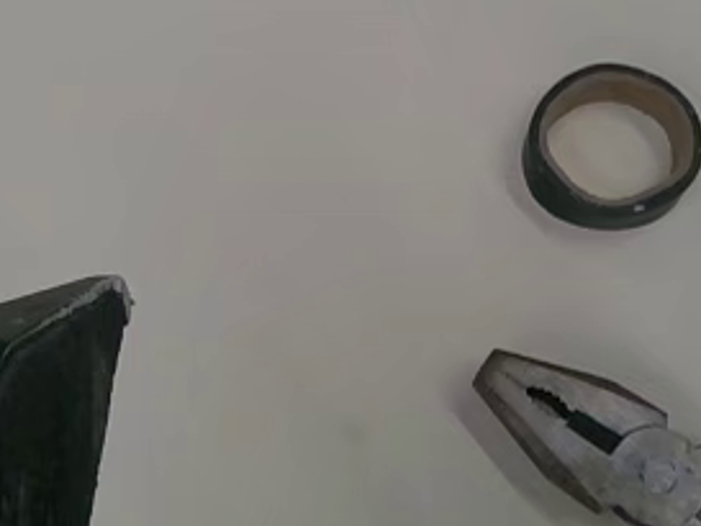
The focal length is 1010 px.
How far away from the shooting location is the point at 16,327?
0.08 m

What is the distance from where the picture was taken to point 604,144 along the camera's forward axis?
257mm

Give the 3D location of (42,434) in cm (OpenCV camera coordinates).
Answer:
(-2.4, 1.3, 8.1)

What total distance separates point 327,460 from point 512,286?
6.2 centimetres

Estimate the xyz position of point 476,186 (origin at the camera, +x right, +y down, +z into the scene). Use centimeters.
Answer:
(3.3, -2.0, 26.0)

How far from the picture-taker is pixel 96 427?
0.10m

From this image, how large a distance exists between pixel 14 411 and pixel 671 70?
0.762 ft

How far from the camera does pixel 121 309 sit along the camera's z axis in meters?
0.11

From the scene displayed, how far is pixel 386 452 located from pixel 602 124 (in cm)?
10.1

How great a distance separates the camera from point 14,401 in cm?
7.5

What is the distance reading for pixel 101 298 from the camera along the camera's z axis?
0.10 metres

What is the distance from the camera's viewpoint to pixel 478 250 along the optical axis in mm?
254

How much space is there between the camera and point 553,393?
0.22 meters

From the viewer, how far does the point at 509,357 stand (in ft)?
0.73

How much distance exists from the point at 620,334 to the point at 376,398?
0.06 meters

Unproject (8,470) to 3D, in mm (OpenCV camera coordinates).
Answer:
(-24, 15, 74)
